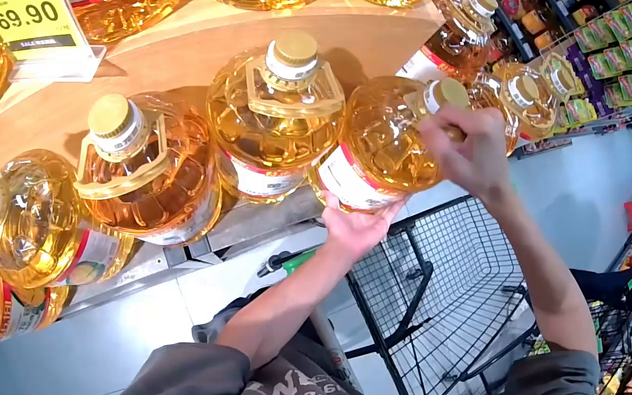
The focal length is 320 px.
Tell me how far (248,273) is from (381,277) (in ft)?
1.894

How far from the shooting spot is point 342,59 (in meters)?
0.501

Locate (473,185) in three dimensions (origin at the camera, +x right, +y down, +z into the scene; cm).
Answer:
(14.6, -1.6, 26.9)

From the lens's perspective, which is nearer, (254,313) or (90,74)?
(90,74)

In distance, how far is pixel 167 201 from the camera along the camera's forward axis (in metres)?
0.332

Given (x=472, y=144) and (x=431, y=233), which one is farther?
(x=431, y=233)

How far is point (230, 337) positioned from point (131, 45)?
38.1cm

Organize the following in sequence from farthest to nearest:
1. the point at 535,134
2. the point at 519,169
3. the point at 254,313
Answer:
1. the point at 519,169
2. the point at 535,134
3. the point at 254,313

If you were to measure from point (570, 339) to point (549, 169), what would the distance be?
7.881 feet

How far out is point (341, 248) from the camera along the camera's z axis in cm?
46.0

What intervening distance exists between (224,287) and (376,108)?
1.151m

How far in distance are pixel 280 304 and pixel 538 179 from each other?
7.630ft

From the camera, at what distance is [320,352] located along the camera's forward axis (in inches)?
20.75

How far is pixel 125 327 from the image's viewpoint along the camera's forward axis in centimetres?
123.8

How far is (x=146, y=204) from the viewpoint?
321 mm

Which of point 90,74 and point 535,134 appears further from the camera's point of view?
point 535,134

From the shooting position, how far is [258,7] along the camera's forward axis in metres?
0.337

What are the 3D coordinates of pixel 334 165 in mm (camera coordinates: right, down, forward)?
(27, -48, 477)

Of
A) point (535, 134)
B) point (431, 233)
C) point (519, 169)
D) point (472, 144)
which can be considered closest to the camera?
point (472, 144)

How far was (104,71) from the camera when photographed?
0.978ft

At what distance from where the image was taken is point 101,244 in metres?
0.365

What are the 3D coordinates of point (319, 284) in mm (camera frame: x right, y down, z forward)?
(4, 120, 423)

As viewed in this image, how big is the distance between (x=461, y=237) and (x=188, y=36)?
118.2 cm
